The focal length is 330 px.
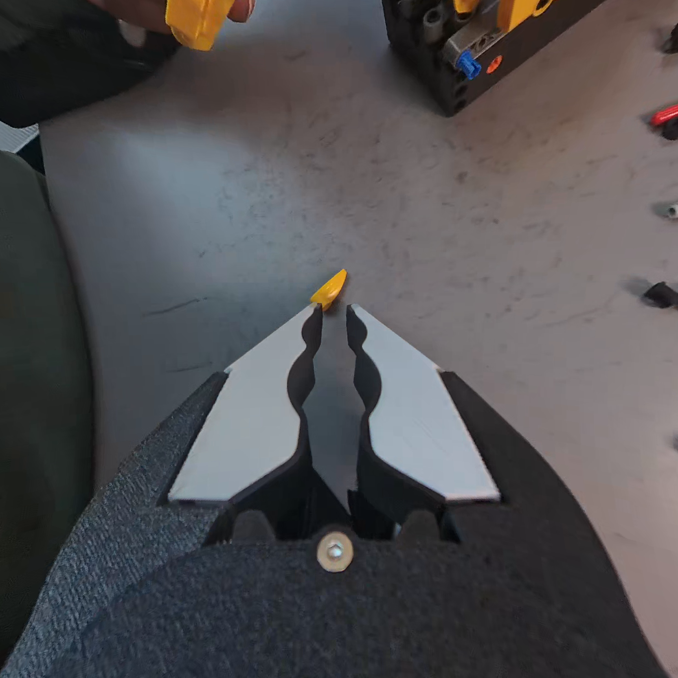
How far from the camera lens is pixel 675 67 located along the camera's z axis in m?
0.128

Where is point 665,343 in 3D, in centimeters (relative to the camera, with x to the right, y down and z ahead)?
(12.3, 0.1, 12.3)

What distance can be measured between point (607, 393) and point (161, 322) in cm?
22.5

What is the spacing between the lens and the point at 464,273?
0.147m

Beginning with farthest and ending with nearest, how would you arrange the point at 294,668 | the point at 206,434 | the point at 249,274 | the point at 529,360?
the point at 249,274
the point at 529,360
the point at 206,434
the point at 294,668

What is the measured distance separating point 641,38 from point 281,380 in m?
0.195

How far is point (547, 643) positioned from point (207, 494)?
0.189 feet

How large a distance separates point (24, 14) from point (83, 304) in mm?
169

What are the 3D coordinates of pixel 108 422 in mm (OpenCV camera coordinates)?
(-145, 52, 206)

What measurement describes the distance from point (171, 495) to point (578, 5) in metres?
0.217

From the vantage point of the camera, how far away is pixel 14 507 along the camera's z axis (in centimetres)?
17.3

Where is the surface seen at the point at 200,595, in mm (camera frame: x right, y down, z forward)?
(-20, 36, 47)

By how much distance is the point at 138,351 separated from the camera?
0.202m

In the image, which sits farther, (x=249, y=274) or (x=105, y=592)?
(x=249, y=274)

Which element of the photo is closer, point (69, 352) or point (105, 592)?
point (105, 592)

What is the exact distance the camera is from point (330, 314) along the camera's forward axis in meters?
0.165

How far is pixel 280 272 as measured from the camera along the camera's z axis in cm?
17.5

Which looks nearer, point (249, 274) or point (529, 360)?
point (529, 360)

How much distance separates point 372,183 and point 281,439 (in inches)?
5.37

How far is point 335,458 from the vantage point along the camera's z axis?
160 mm

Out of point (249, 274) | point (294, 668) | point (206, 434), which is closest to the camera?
point (294, 668)

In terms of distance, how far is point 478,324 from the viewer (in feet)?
0.472

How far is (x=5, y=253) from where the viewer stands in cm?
19.0
